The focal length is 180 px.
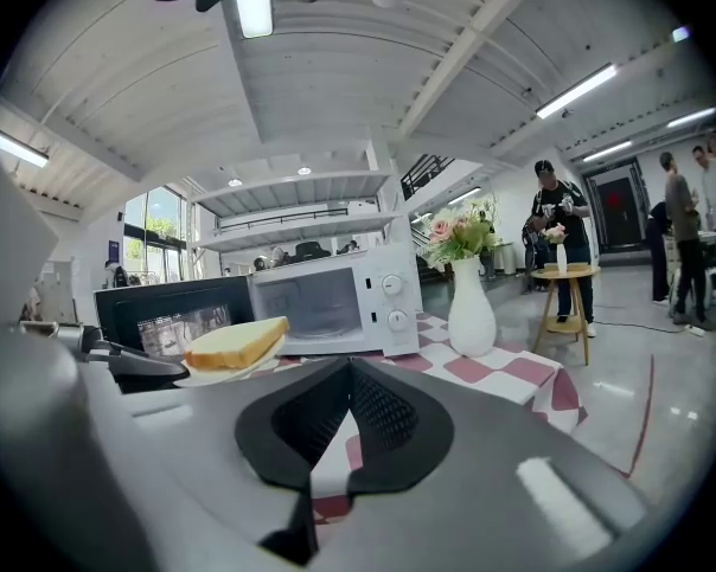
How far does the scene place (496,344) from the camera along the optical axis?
0.340 meters

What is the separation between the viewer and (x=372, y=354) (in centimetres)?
42.6

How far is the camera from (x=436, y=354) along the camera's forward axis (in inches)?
14.57

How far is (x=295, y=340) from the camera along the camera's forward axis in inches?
18.76

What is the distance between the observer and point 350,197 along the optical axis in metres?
1.947

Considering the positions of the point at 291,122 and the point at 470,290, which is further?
the point at 291,122

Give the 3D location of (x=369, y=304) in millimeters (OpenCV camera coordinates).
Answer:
(26, 43, 407)

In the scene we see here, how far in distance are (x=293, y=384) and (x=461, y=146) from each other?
3577 millimetres

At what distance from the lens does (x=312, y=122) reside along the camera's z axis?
5.464 ft

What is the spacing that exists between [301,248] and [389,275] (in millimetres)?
1808

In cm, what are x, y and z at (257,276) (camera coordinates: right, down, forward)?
(-27.1, -2.3, 44.6)

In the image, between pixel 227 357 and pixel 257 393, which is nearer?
pixel 257 393

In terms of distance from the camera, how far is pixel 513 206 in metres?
2.787

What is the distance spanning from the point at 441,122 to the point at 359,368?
309.4 cm

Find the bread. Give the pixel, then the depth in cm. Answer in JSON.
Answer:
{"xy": [237, 344], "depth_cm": 20.4}

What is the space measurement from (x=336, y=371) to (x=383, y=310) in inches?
11.34

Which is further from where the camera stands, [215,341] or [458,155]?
[458,155]

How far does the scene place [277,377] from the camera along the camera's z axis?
0.080m
